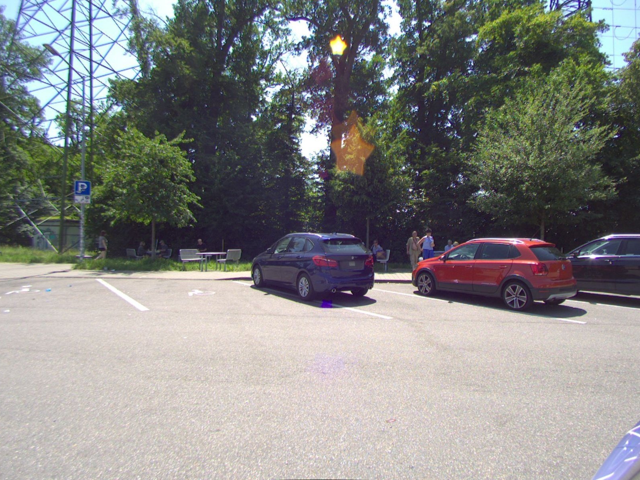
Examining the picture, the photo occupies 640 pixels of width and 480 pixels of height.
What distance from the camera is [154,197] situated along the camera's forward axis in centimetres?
1756

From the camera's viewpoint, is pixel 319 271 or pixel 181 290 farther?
pixel 181 290

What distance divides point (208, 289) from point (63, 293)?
3.52 m

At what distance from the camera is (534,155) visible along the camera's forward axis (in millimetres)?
15232

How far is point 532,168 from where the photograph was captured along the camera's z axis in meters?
16.4

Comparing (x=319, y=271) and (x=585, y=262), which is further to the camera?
(x=585, y=262)

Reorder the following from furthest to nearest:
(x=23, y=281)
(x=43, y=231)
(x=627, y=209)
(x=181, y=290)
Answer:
(x=43, y=231) > (x=627, y=209) > (x=23, y=281) > (x=181, y=290)

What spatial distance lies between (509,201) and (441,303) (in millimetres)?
11041

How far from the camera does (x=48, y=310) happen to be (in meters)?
7.86

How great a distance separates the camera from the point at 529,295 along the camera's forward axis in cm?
807

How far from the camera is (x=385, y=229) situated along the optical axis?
2681cm

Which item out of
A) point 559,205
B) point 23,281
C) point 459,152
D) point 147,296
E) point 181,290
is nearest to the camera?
point 147,296

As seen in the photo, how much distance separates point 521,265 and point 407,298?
2.66m

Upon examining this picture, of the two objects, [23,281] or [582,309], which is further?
[23,281]

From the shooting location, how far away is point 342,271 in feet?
29.5

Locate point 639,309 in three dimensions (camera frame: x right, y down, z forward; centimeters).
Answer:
(662, 139, 820)

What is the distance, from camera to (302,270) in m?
9.68

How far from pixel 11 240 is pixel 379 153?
160 feet

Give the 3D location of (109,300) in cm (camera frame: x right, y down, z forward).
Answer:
(-476, 131, 903)

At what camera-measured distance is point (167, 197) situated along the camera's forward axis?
62.1 ft

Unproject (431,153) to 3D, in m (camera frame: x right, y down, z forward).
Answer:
(7.03, -5.25, 24.90)

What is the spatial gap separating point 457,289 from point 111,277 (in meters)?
11.4

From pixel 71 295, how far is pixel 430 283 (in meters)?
8.97
